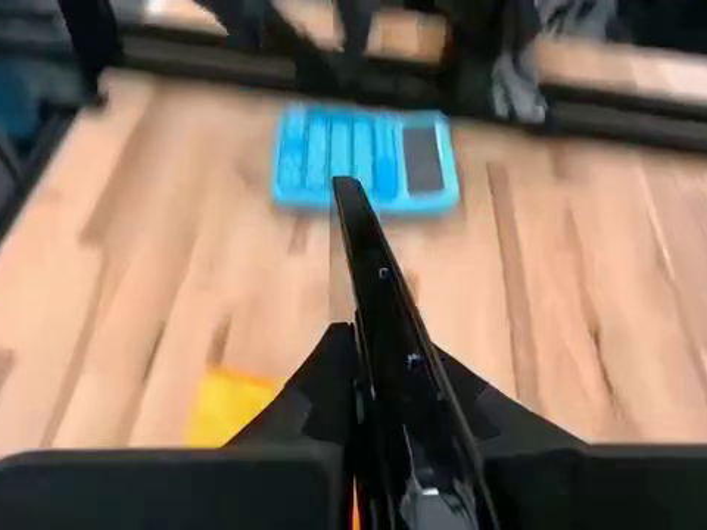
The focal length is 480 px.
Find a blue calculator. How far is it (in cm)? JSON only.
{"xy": [383, 147], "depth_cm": 42.7}
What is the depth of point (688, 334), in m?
0.377
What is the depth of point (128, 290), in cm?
35.0
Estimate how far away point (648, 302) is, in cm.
39.1
